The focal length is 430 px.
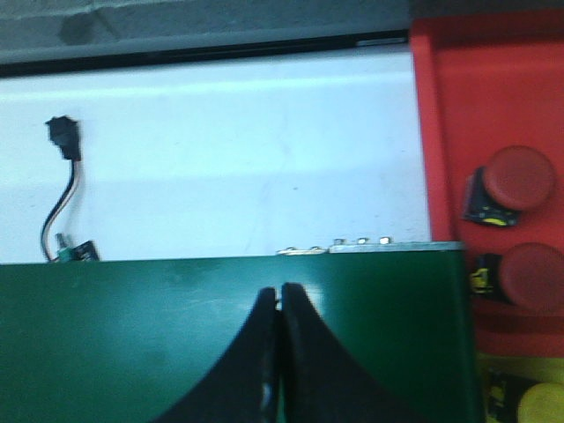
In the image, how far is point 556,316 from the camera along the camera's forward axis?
0.282m

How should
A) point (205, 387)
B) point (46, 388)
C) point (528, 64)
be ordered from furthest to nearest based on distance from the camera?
1. point (528, 64)
2. point (46, 388)
3. point (205, 387)

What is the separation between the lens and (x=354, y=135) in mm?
346

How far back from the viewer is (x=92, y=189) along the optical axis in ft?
1.213

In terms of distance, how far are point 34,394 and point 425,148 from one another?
0.298 metres

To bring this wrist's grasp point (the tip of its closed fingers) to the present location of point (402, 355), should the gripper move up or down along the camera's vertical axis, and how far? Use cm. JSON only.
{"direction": "down", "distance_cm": 5.4}

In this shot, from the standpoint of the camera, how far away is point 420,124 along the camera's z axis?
30.9 cm

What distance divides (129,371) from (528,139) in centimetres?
31.6

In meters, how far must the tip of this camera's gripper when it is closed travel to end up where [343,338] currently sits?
0.145

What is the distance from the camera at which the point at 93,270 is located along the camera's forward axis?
0.279m

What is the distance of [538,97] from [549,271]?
0.157m

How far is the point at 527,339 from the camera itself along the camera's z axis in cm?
27.1

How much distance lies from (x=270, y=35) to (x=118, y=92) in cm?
14.6

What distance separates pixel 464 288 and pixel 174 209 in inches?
8.80

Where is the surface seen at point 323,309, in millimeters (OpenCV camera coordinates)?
(26, 63, 254)

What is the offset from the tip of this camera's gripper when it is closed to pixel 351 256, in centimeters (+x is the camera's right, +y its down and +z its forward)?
(4.0, 0.0, 14.1)

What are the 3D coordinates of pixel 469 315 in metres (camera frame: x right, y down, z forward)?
(0.106, 0.064, 0.245)

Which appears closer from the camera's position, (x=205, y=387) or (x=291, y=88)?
(x=205, y=387)

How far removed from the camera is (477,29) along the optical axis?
12.70 inches

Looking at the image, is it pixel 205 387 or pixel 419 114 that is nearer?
pixel 205 387

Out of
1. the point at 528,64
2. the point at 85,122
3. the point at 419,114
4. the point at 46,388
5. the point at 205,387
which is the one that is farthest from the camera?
the point at 85,122

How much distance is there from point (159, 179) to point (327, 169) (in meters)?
0.139

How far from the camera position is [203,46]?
0.373m

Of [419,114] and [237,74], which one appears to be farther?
[237,74]

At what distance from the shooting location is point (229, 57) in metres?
0.378

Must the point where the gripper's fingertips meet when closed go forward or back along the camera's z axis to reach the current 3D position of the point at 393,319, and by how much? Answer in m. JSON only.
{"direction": "forward", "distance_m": 0.131}

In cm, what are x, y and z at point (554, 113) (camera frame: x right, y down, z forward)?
(20.3, -6.5, 32.3)
